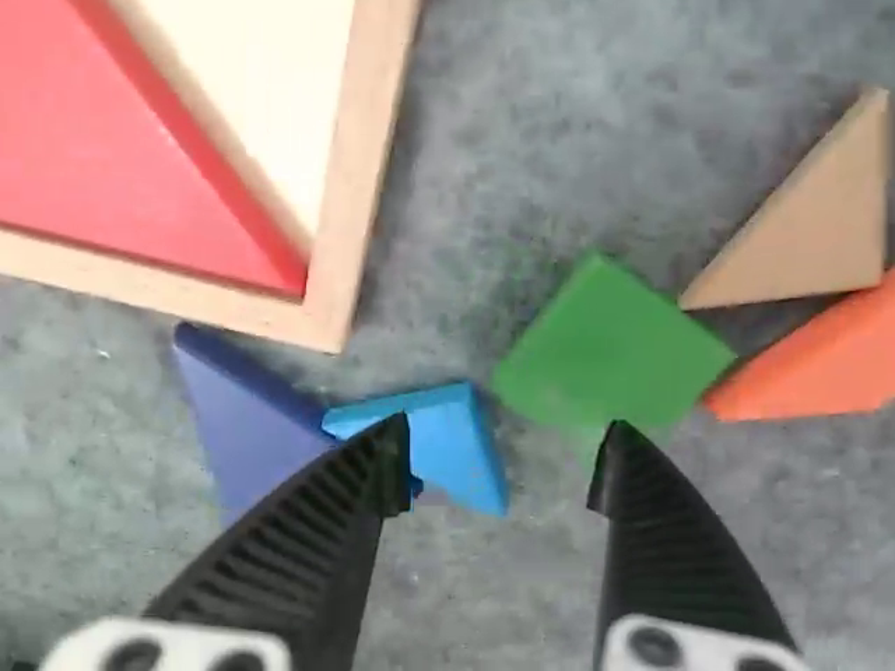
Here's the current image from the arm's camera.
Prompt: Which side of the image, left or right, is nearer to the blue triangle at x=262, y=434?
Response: Left

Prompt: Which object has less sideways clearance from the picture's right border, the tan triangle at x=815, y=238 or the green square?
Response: The tan triangle

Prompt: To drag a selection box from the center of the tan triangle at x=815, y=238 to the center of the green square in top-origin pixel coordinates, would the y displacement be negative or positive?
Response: Positive

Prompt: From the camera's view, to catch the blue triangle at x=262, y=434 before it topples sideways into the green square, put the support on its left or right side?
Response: Right

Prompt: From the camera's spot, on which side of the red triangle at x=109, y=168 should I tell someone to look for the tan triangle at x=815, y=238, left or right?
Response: Right

